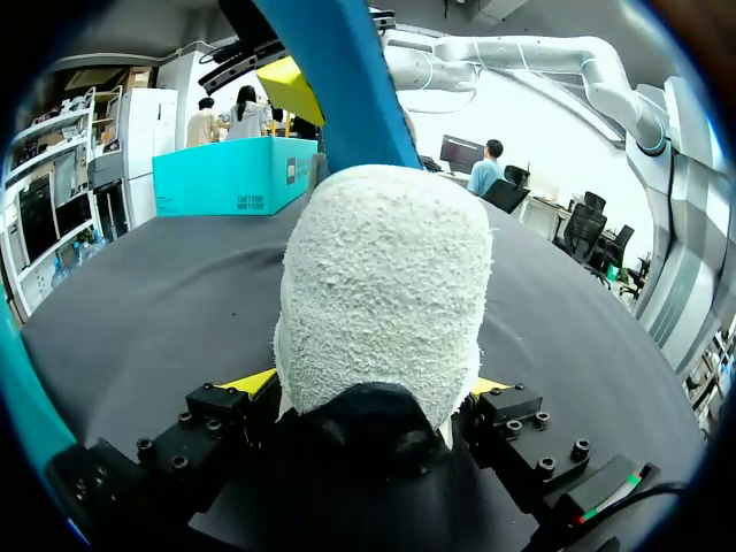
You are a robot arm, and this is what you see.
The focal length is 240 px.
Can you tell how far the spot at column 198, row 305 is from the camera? about 171 millimetres
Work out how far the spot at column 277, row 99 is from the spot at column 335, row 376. about 106 millimetres
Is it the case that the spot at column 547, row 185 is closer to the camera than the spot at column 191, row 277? no
